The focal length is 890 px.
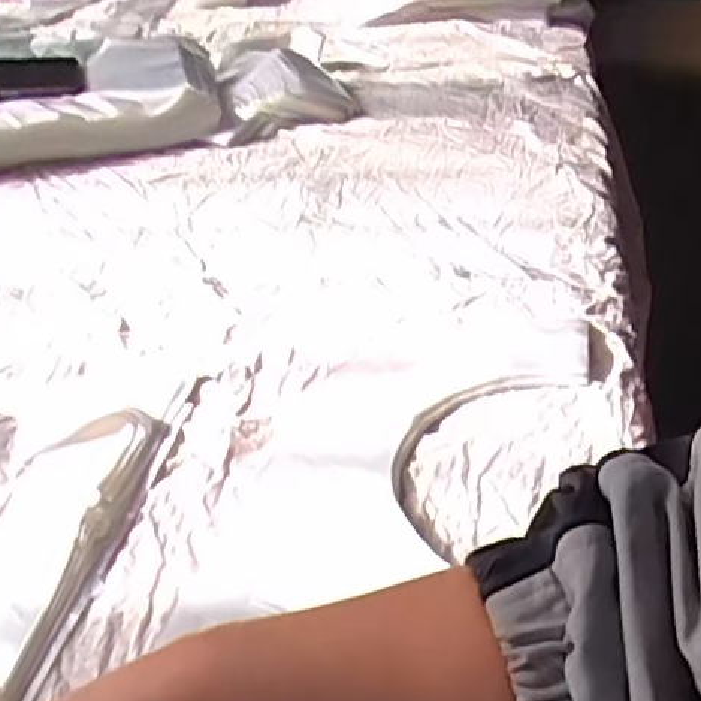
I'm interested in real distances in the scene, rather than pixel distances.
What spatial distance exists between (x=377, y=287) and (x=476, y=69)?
0.470m

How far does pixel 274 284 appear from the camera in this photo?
692 mm

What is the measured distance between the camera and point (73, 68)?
0.995 m

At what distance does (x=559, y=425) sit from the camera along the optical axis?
0.528 metres

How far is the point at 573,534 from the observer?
0.283 metres

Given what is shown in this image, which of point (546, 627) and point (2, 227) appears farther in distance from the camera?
point (2, 227)

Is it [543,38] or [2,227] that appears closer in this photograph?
[2,227]

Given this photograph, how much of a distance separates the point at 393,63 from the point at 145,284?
1.749 ft

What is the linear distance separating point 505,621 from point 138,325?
429mm

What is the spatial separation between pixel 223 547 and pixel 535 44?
0.820 meters

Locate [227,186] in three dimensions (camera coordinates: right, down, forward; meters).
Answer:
(-0.115, -0.154, 0.837)

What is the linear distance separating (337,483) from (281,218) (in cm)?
32.1

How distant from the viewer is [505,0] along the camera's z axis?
1177mm

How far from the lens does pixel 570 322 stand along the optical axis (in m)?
0.601

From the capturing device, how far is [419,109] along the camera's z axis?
37.15 inches

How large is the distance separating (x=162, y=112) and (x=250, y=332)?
14.40 inches

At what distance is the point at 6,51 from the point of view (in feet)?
3.287

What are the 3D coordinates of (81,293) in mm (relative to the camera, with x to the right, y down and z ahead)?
(-208, -44, 688)

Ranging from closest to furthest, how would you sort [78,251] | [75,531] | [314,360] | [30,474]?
[75,531]
[30,474]
[314,360]
[78,251]

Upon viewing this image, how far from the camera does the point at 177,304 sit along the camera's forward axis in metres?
0.668

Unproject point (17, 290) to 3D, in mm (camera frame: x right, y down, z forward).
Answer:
(-263, -47, 703)

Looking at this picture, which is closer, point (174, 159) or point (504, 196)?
point (504, 196)

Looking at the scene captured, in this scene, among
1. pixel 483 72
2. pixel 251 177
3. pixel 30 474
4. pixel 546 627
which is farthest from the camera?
pixel 483 72
